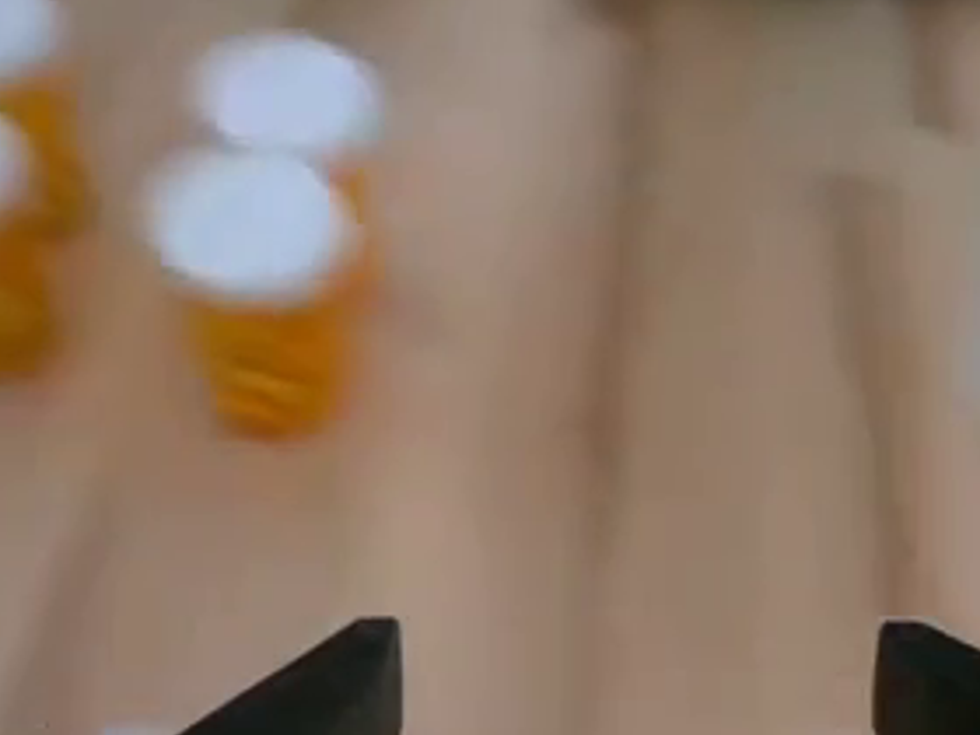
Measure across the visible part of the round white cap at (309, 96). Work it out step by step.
Real span ≈ 5.1 cm
Edge pixels: (194, 75), (383, 111)
Span in the image = √((383 - 194)² + (111 - 75)²) = 192 px
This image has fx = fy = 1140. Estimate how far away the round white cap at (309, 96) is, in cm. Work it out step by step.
Distance from the camera = focal length × real span / span in the image = 1140 × 5.1 / 192 = 30.3 cm
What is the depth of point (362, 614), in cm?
28.6
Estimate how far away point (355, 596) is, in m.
0.289
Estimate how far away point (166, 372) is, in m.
0.322
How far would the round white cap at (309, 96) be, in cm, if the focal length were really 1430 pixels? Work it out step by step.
Distance from the camera = focal length × real span / span in the image = 1430 × 5.1 / 192 = 38.0 cm
